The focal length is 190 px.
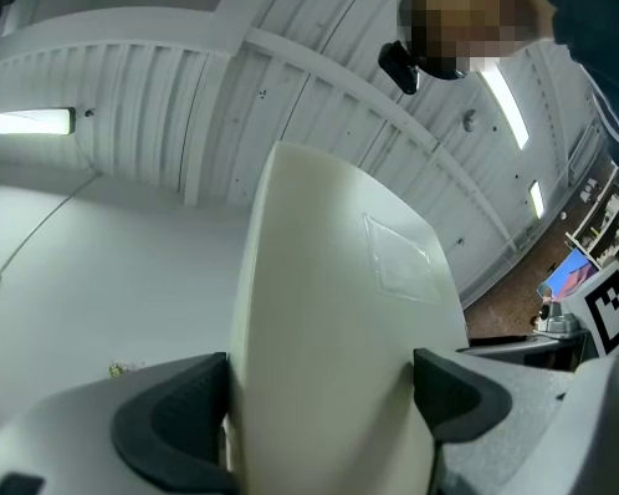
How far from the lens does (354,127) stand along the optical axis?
1.485 metres

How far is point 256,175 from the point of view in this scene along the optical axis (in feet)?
5.360

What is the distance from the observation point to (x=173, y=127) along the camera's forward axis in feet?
4.015

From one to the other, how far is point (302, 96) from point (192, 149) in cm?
91.3

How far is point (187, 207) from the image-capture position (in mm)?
1411

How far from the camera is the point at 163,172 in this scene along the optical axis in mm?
1416

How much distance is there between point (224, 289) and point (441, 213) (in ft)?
8.977

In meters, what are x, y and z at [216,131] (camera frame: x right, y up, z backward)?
(-0.748, 0.939, -1.335)

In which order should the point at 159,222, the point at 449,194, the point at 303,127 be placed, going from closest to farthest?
the point at 159,222, the point at 303,127, the point at 449,194

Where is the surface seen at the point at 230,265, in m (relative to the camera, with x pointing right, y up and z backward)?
(-0.509, -0.110, -1.168)

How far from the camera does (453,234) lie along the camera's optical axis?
2547 millimetres

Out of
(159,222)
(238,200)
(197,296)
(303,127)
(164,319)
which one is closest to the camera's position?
(164,319)

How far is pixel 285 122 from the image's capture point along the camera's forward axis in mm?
1390

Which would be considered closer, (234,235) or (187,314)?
(187,314)

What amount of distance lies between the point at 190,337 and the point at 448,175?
110.84 inches

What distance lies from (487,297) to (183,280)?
6207mm

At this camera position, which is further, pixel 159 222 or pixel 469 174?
pixel 469 174

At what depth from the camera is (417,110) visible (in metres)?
1.411

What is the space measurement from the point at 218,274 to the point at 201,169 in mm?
1002

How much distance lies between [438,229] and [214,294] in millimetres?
2894

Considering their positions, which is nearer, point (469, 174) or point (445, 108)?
point (445, 108)

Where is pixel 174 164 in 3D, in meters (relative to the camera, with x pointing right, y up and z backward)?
(-1.165, 0.728, -1.404)

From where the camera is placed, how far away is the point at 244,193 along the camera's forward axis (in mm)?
1710
